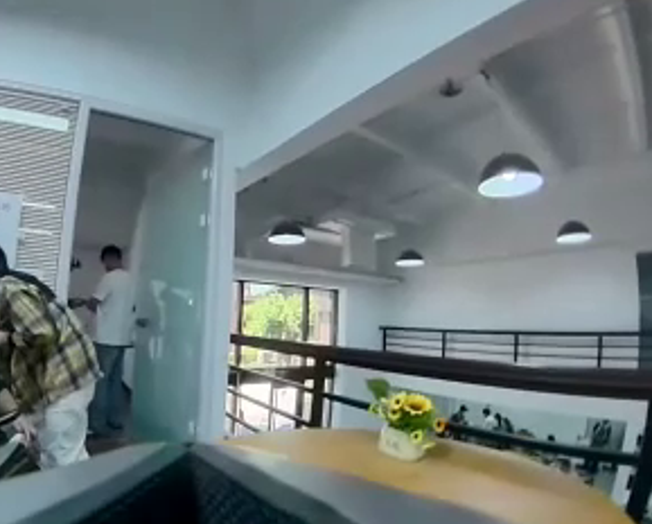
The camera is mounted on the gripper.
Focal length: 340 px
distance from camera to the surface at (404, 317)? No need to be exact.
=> 6.5 meters
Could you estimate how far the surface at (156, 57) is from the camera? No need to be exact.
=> 1.7 meters
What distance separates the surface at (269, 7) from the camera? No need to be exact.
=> 2.0 meters
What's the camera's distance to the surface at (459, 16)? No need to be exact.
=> 1.1 meters
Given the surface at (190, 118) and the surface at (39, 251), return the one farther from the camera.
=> The surface at (190, 118)
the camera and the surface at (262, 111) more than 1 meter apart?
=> Yes
